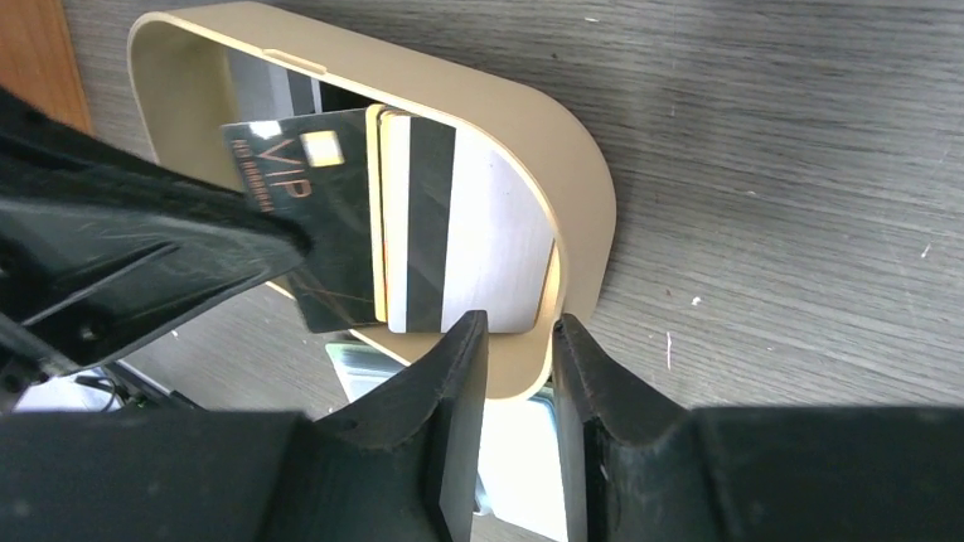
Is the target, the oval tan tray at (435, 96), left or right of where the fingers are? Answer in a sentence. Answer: In the photo, the oval tan tray at (435, 96) is found to the left of the gripper.
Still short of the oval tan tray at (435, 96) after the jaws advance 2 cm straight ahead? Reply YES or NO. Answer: YES
